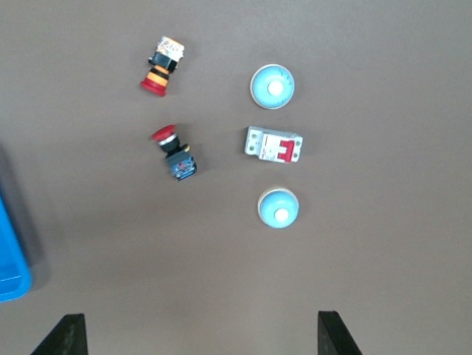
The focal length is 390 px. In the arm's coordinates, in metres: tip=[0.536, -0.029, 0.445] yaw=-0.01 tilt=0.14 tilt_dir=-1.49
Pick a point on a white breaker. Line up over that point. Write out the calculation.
White breaker: at (280, 146)
Going straight down, the gripper lands at: (213, 142)
Gap right in the image ≈ 0.093 m
Gap up in the image ≈ 0.003 m
Image right, in the arm's axes = (cos(yaw), sin(yaw)) = (cos(-0.01), sin(-0.01)) = (1.000, -0.010)
Image up, in the arm's axes = (-sin(yaw), cos(yaw)) = (0.010, 1.000)
Move = gap right × image right + gap up × image up = 0.093 × (1.000, -0.010) + 0.003 × (0.010, 1.000) = (0.093, 0.002) m
New position = tip + move = (0.536, -0.029) + (0.093, 0.002) = (0.629, -0.027) m
Distance to move = √(0.093² + 0.002²) = 0.093 m
Already lined up (within 0.02 m)? 0.093 ≥ 0.02, so no
